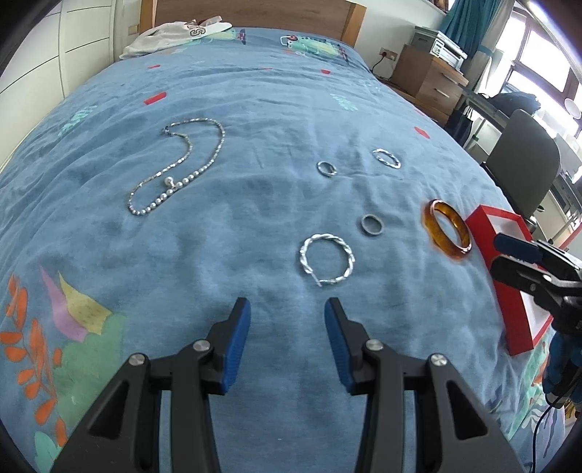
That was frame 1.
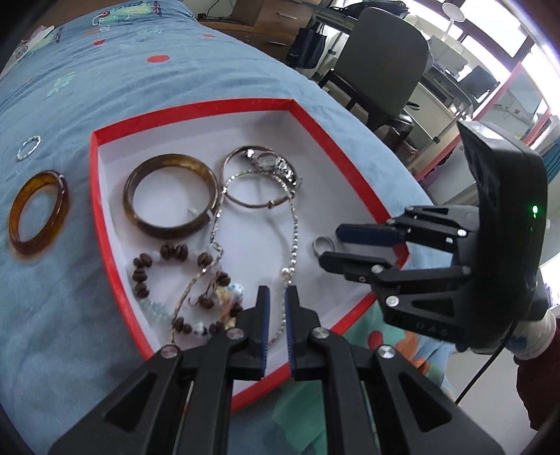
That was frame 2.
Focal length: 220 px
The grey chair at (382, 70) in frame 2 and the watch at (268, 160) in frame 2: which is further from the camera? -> the grey chair
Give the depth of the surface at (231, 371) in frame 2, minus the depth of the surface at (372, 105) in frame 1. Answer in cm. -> -36.1 cm
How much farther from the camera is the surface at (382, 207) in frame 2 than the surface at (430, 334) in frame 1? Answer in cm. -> 3.6 cm
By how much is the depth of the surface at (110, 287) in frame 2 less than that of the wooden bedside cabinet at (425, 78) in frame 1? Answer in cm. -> 96.2 cm
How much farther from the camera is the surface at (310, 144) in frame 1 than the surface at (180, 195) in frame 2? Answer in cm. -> 7.9 cm
